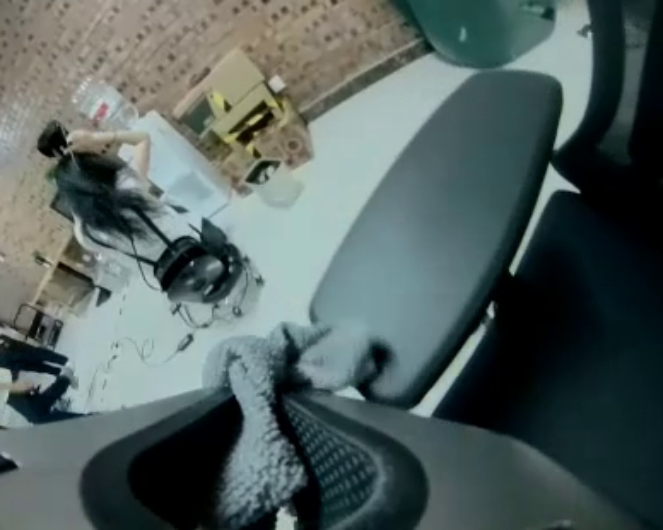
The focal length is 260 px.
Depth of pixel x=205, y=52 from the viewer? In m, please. 1.272 m
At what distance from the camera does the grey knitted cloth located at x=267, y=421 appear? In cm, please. 8.4 cm
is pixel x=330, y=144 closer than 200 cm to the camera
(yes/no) yes
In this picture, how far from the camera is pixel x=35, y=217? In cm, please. 163.2 cm
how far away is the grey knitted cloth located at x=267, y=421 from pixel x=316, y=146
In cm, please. 185.8 cm
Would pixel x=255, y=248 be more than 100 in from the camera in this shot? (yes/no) no
